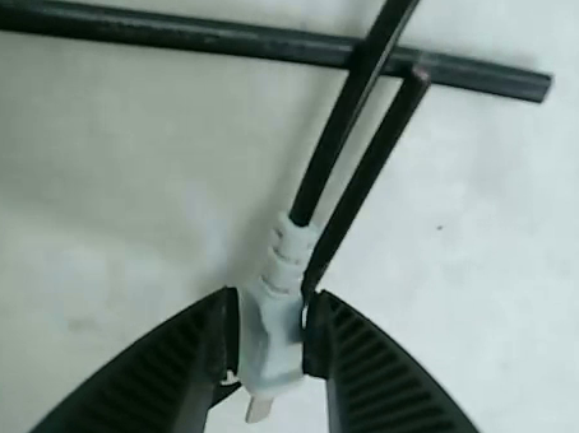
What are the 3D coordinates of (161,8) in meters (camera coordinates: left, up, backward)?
(0.022, 0.035, -0.098)

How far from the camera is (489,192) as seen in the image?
0.123m

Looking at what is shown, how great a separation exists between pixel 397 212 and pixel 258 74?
4.3 centimetres

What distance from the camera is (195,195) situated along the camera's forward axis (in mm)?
122

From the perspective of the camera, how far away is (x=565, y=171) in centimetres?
12.0

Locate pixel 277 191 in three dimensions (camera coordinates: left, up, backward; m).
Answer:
(0.003, 0.005, -0.122)

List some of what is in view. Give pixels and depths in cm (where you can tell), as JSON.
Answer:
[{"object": "long black cable", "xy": [114, 26]}, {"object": "small white two-prong plug", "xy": [273, 271], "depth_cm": 12.5}]

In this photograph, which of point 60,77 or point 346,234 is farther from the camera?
point 346,234

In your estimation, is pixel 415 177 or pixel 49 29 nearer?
pixel 49 29

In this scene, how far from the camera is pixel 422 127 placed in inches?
4.46

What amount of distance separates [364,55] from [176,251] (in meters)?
0.060

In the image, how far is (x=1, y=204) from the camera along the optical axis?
123 millimetres

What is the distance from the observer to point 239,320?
0.131 meters

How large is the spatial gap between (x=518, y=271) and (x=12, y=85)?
0.376 feet

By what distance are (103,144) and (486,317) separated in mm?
99

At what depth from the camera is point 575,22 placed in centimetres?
10.2

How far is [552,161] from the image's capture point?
11.9cm
